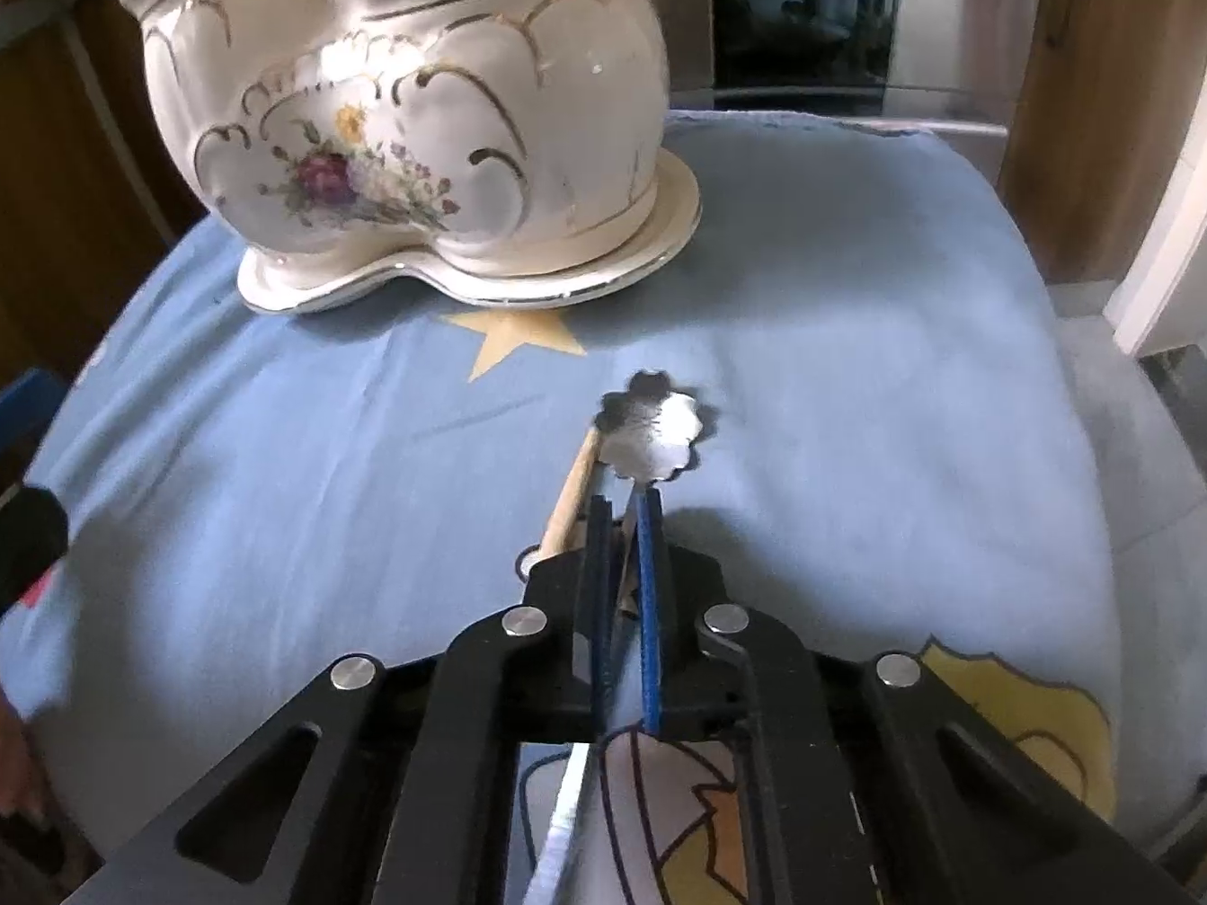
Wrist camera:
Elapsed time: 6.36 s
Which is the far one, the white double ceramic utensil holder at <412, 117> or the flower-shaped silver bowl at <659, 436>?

the flower-shaped silver bowl

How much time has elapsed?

The elapsed time is 6.36 s.

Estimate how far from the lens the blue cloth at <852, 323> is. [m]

about 0.16 meters

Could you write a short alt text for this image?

A black gripper reaches over a blue printed cloth toward a scalloped metal utensil near a floral ceramic pot.

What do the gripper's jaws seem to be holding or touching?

The handle of a metal utensil

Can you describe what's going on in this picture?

A black gripper with blue-lined jaws is around the handle of a metal utensil with a scalloped head, over a blue printed cloth with a floral ceramic container at the back.

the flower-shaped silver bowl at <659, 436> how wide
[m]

about 0.03 meters

